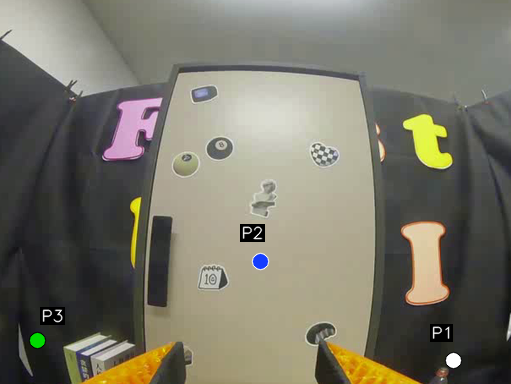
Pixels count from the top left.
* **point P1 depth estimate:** 60 centimetres
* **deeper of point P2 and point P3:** point P3
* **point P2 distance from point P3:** 99 centimetres
